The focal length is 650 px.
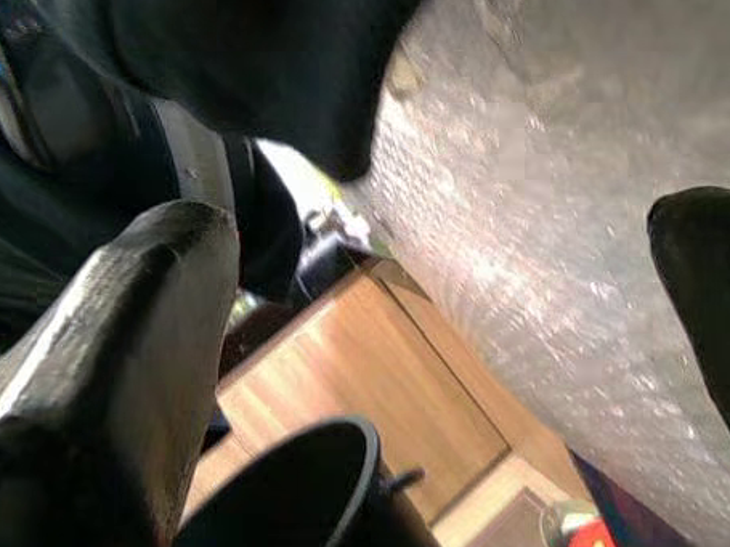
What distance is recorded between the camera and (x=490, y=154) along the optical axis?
156mm

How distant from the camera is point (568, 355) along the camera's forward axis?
20.6 centimetres

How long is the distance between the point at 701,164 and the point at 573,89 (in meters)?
0.026

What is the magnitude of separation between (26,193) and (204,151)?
0.112 m

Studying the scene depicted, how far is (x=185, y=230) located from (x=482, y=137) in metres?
0.090

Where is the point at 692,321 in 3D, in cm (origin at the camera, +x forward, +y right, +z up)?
(8.8, 4.6, -0.7)

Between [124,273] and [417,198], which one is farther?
[417,198]

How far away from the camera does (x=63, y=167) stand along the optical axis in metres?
0.431

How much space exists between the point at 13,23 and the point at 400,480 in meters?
0.411

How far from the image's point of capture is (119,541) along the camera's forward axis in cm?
6.7

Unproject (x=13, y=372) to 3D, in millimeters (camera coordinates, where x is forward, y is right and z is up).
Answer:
(65, -33, -9)

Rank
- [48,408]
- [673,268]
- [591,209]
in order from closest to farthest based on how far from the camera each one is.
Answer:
[48,408]
[673,268]
[591,209]

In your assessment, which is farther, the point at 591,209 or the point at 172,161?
the point at 172,161

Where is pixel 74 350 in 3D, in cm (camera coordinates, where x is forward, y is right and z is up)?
(6.4, -2.7, -0.7)

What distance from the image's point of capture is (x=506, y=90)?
0.128m

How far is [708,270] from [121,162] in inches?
16.87

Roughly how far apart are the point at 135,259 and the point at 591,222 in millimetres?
96

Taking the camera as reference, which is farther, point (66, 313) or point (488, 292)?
point (488, 292)

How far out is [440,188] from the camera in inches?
8.22

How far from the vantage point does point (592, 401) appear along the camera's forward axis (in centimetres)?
21.7

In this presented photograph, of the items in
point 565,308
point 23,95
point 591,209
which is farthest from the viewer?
point 23,95

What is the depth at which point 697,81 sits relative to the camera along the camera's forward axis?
0.287 feet

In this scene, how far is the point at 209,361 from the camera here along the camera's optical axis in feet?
0.299
